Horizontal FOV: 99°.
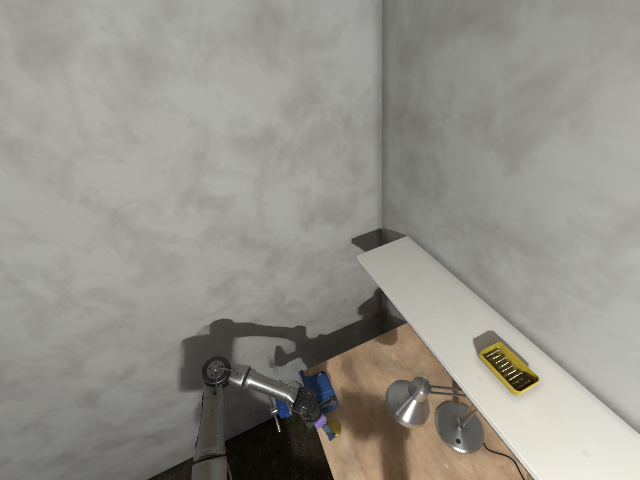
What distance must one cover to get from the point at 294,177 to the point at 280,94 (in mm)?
281

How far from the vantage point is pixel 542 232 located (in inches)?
23.92

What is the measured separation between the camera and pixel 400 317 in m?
1.51

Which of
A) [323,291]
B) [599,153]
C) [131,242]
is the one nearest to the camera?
[599,153]

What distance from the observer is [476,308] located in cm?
83.5

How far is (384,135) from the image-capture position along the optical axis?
105.7 centimetres

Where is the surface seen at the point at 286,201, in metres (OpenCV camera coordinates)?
(-0.131, -0.151, 1.074)

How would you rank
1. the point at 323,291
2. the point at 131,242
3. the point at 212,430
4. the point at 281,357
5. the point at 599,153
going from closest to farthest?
the point at 599,153 < the point at 212,430 < the point at 131,242 < the point at 323,291 < the point at 281,357

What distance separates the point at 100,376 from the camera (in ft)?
3.93

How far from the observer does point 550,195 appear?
1.855 feet

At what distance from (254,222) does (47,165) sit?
599mm

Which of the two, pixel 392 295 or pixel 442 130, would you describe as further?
pixel 392 295

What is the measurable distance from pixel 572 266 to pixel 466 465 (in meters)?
0.85

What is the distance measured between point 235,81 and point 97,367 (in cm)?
127.8

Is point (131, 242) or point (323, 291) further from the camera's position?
point (323, 291)

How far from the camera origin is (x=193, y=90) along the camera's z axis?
77.3 cm

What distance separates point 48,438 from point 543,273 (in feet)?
6.83

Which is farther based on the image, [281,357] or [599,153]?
[281,357]

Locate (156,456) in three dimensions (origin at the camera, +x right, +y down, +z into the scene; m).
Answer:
(-1.013, 1.341, 1.697)

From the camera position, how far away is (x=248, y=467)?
1776 mm

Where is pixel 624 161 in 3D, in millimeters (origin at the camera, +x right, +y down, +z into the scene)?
(492, -127, 442)

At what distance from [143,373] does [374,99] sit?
1552 millimetres

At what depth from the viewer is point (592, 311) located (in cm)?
56.6
